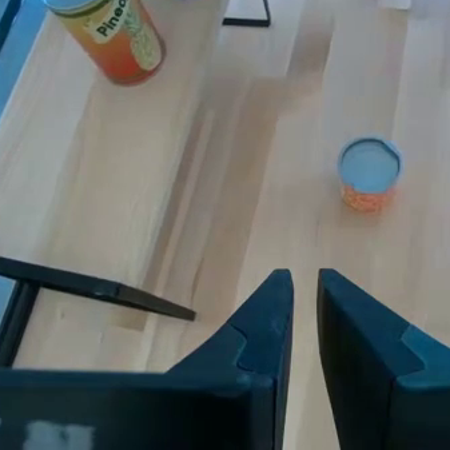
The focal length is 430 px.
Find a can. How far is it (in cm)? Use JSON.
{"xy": [369, 160], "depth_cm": 45.1}
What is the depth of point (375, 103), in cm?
52.9
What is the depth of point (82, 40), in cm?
35.3
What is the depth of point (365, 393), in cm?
6.9
